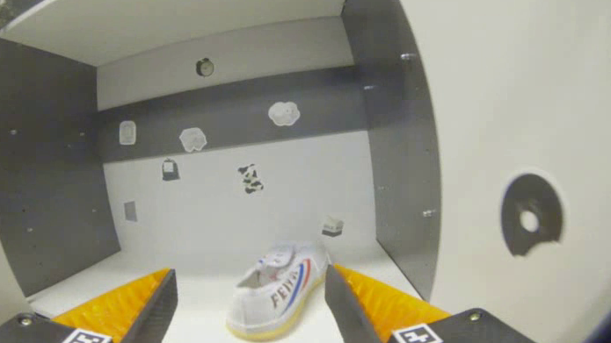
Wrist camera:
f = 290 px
- the surface at 117,314 z distance from camera: 8.0 cm
- distance camera to the surface at 382,207: 41.7 cm
- camera range to the surface at 120,207: 46.8 cm
- the surface at 227,98 depth: 44.8 cm
